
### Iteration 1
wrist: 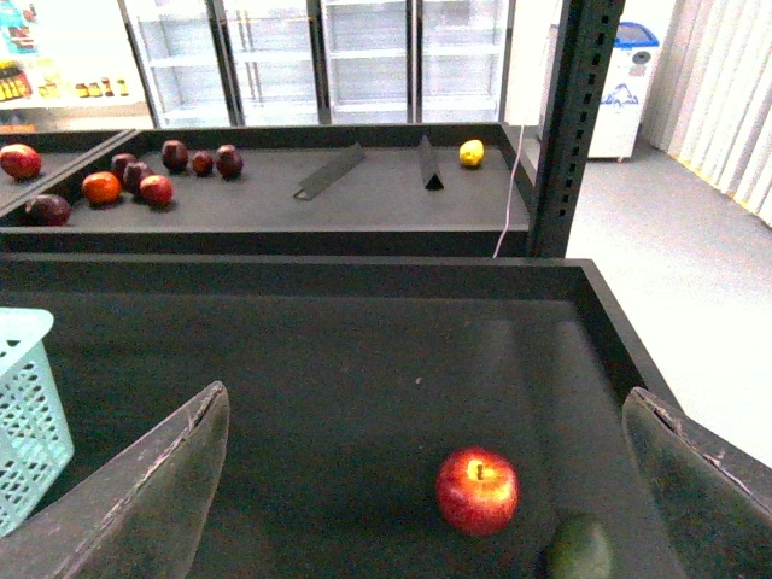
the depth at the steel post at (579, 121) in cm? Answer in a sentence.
The range from the camera to the steel post at (579, 121) is 69 cm.

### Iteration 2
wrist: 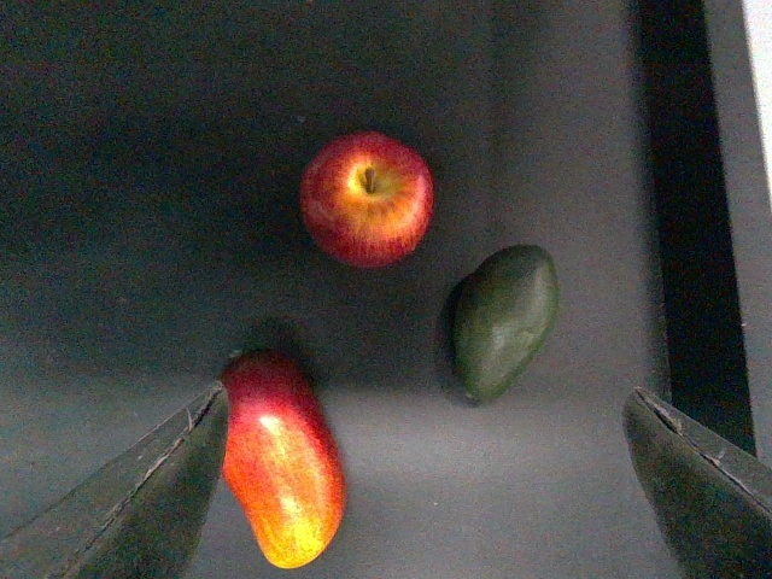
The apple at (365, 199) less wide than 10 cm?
yes
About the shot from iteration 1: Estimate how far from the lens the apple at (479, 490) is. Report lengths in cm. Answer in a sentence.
The apple at (479, 490) is at a depth of 47 cm.
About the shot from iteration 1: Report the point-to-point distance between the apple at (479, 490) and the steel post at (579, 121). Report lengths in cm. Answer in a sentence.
Measured in 3D, the distance from the apple at (479, 490) to the steel post at (579, 121) is 53 cm.
